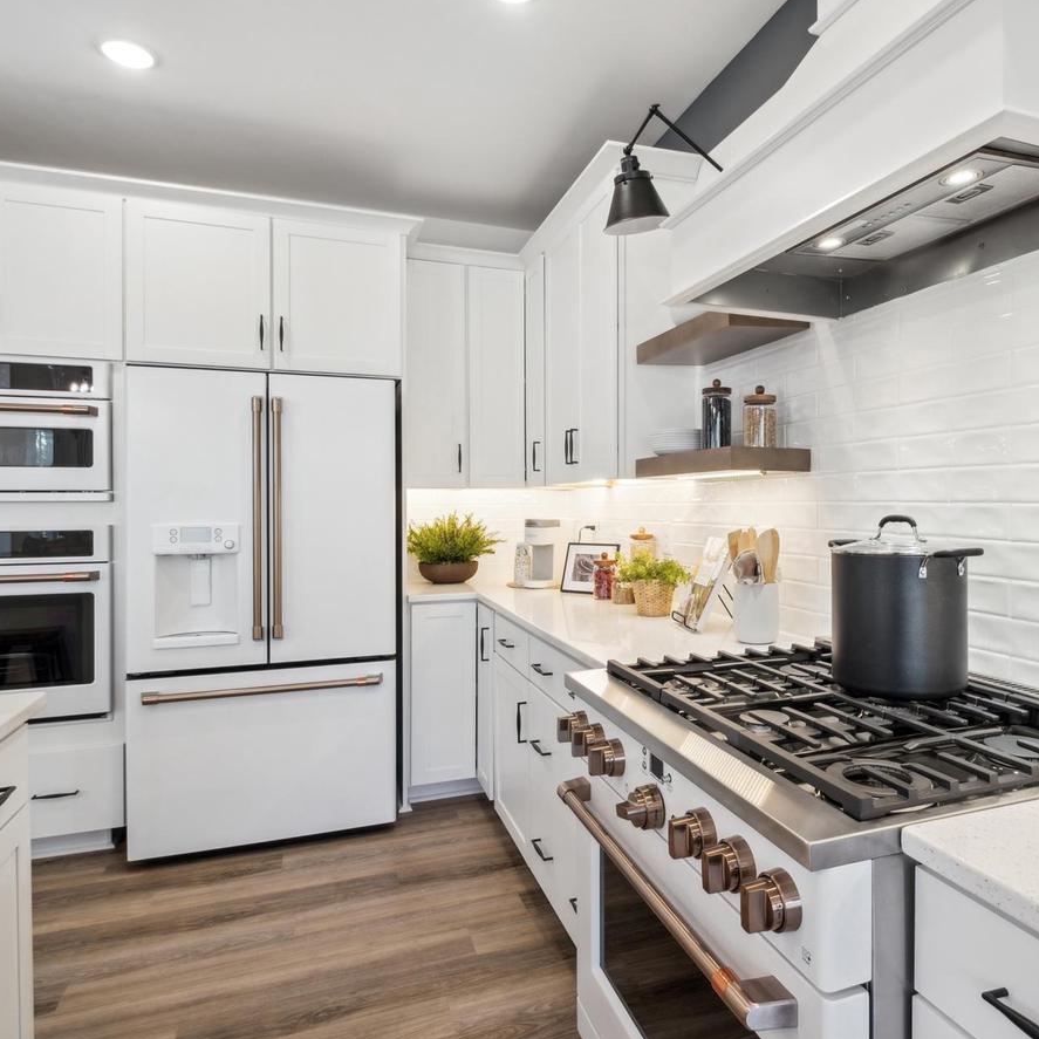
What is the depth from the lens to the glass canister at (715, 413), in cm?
227.2
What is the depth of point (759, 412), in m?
1.946
